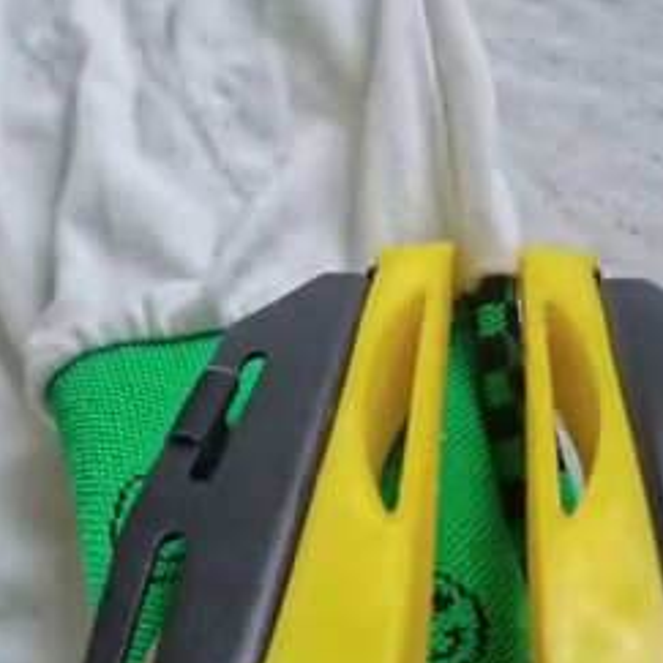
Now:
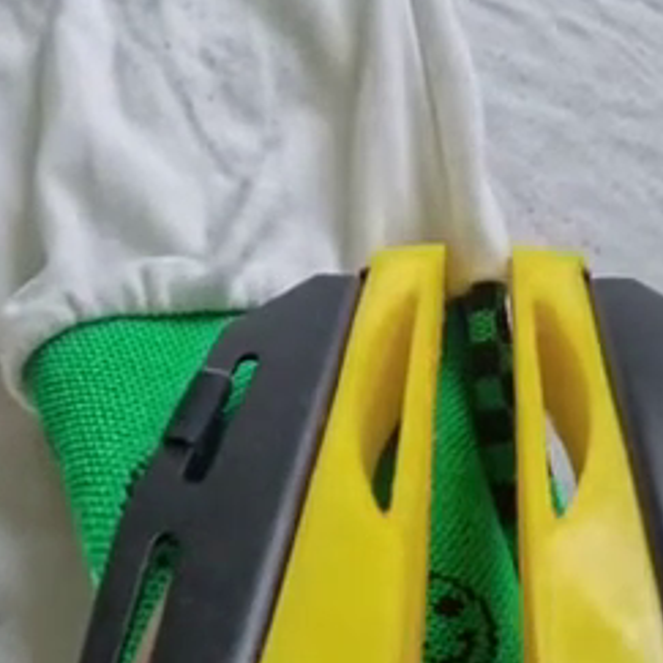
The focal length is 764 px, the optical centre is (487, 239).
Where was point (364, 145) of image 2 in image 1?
[373, 151]
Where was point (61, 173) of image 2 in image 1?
[76, 215]
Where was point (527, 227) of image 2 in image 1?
[553, 215]
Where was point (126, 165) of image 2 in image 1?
[139, 200]
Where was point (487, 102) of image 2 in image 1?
[505, 92]
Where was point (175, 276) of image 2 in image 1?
[174, 302]
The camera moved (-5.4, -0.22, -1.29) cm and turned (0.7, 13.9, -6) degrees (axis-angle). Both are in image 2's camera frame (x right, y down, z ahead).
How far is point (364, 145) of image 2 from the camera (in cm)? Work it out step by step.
In image 1: (373, 151)
Lens distortion: small
With the camera's turn undone = (373, 151) rotated by (-0.7, -13.9, 6) degrees = (183, 132)
Shift in x = 183 − 364 = -181 px
Pixels from centre = 183 − 487 = -304 px
Depth = (focal length × move right − pixels from centre × move ahead) / shift = (764 × (-5.4) − (-304) × (-1.29)) / (-181) = (-4125.6 − 392.16) / (-181) = -4517.76 / (-181) = 25.0 cm
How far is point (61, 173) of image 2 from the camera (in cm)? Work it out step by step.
In image 1: (76, 215)
Lens distortion: too large to triangulate
Estimated depth ≈ 19.9 cm
